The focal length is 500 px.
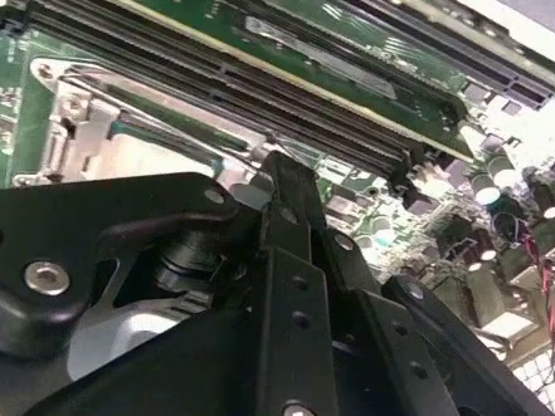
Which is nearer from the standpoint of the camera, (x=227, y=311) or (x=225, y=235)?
(x=227, y=311)

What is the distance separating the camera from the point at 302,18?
0.15 metres

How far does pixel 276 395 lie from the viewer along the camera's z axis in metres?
0.07

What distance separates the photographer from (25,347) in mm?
66

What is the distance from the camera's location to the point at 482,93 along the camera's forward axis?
0.17 meters

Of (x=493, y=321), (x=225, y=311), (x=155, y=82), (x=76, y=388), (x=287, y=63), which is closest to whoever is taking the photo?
(x=76, y=388)

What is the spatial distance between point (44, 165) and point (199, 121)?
0.212ft

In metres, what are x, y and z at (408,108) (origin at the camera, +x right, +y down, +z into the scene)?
(0.038, -0.029, 0.147)

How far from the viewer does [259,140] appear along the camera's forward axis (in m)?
0.18

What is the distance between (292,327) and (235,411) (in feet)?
0.06

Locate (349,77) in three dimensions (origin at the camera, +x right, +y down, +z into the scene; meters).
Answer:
(0.020, -0.037, 0.142)

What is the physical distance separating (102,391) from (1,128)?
15.5 cm

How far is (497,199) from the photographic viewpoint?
19.8 centimetres

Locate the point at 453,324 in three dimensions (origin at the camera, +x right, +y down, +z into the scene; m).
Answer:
(0.039, 0.026, 0.113)

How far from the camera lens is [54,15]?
150mm

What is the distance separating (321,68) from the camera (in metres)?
0.14

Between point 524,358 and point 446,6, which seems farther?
point 524,358

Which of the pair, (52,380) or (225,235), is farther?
(225,235)

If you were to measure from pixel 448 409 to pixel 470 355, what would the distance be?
0.094 feet

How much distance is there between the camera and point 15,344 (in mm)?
66

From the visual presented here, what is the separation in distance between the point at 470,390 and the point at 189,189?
0.231 feet

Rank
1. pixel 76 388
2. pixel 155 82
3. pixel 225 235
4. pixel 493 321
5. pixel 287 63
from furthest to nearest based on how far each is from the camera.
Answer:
pixel 493 321 → pixel 155 82 → pixel 287 63 → pixel 225 235 → pixel 76 388

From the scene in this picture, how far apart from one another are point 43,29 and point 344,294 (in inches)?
4.84
